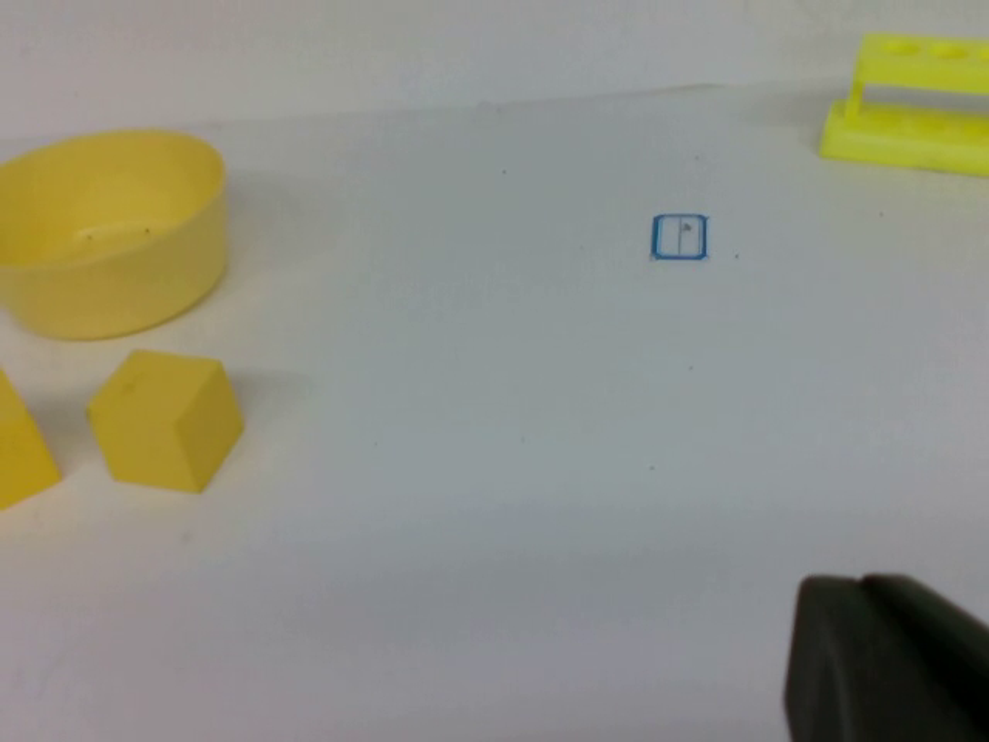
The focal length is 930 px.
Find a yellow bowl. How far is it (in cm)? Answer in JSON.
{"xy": [112, 217], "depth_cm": 50.1}
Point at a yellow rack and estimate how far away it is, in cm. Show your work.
Position in the image: (870, 132)
Opposite edges: (904, 166), (912, 37)
Apparent size = √((912 − 904)² + (166 − 37)²) = 129 px
Actual size ≈ 7.0 cm
Depth = focal length × actual size ÷ apparent size = 930 × 7.0 ÷ 129 = 50.5 cm
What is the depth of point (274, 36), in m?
0.572
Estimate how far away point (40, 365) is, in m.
0.429
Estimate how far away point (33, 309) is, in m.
0.421
